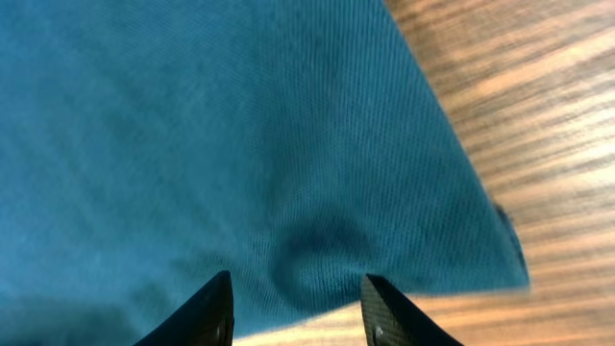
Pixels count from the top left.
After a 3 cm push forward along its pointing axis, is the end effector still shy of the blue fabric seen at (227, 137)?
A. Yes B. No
B
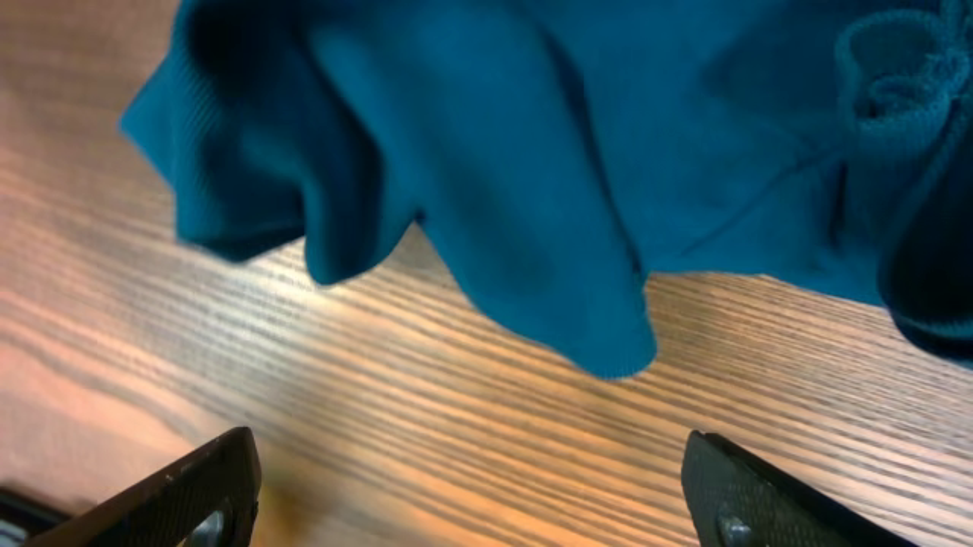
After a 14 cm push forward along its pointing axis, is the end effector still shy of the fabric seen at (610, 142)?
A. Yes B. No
B
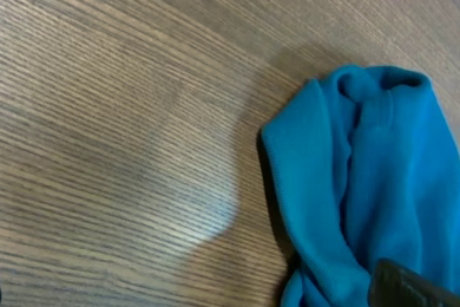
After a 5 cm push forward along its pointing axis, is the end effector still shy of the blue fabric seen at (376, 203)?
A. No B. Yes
B
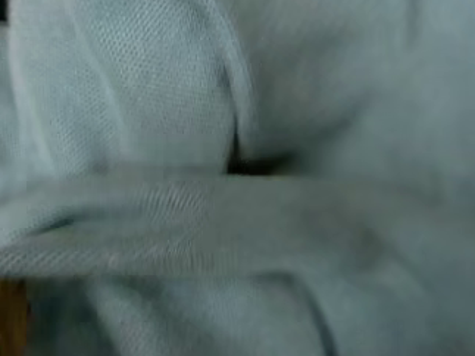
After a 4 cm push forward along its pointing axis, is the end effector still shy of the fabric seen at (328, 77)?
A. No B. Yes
B
